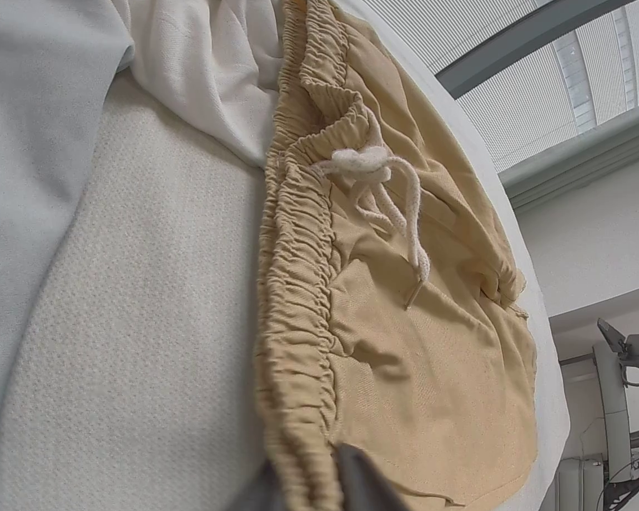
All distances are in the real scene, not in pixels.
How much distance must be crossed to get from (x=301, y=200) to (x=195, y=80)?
68mm

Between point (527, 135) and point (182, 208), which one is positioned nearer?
point (182, 208)

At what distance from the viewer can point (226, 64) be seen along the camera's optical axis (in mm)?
123

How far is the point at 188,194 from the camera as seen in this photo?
0.344 feet

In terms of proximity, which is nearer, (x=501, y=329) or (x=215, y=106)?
(x=215, y=106)

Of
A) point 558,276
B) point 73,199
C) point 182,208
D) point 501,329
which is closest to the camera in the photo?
point 73,199

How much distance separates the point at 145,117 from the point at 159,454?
12.1cm

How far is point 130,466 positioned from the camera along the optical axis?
0.178 feet

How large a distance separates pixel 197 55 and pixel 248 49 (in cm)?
3.7

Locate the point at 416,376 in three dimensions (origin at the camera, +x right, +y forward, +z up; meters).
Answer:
(0.055, 0.149, -0.067)

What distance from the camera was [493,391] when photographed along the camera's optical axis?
223 mm

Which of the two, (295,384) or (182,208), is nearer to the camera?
(295,384)

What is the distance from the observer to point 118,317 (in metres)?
0.071

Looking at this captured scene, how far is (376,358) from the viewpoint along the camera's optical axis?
12.1 centimetres

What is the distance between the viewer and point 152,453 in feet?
0.197

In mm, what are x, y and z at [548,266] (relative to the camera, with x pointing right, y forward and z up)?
(1532, 1638, -27)

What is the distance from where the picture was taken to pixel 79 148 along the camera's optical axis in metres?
0.071

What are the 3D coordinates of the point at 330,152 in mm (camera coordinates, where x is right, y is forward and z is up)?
(5, 127, 46)

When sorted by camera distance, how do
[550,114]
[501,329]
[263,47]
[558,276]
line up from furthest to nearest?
1. [558,276]
2. [550,114]
3. [501,329]
4. [263,47]

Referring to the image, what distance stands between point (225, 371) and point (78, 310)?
4.9 centimetres

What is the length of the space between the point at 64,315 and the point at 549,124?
201.9cm

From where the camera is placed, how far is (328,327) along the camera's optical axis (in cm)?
10.2

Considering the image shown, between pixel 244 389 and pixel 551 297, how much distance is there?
2.184m
